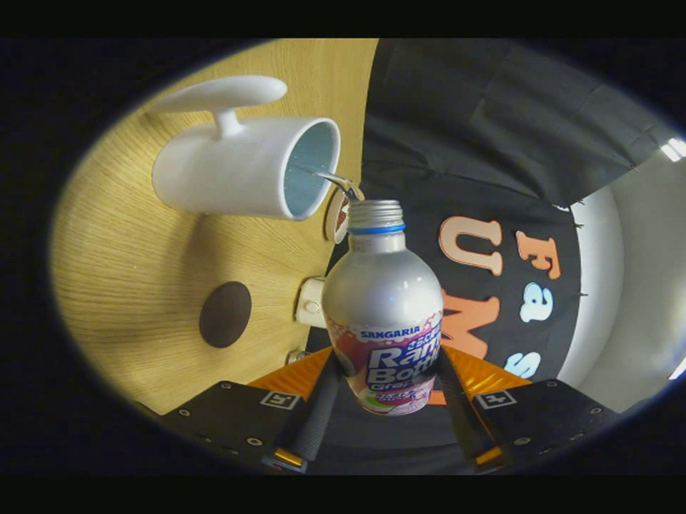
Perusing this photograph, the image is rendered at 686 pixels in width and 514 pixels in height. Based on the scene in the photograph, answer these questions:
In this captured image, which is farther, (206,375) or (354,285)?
(206,375)

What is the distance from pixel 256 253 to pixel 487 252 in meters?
0.79

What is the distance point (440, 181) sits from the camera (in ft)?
2.62

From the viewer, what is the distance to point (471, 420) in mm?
56

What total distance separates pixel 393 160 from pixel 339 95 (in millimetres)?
551

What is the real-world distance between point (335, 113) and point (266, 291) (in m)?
0.34

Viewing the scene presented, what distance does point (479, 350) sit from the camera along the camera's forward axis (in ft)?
2.19

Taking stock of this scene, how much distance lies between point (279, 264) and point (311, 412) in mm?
273

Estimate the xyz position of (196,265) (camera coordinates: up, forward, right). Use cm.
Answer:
(-0.6, 15.9, -11.7)

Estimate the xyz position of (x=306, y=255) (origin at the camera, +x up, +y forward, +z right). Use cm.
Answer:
(0.4, 45.0, -7.2)

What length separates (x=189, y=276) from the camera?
5.97 inches

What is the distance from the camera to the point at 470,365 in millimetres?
97

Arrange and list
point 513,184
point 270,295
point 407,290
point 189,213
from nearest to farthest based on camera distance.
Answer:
point 407,290 < point 189,213 < point 270,295 < point 513,184

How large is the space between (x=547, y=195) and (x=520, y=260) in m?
0.39

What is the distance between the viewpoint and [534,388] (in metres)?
0.06

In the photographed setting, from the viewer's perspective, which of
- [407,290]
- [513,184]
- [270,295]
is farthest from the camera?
[513,184]

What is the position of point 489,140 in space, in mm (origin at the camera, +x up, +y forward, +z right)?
(465, 580, 467)

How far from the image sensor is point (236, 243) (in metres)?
0.21

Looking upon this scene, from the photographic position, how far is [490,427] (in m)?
0.04

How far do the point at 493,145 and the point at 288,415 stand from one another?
89.9cm

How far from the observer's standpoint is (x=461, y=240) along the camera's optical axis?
763mm

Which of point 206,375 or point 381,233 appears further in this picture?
point 206,375

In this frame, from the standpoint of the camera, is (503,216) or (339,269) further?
(503,216)
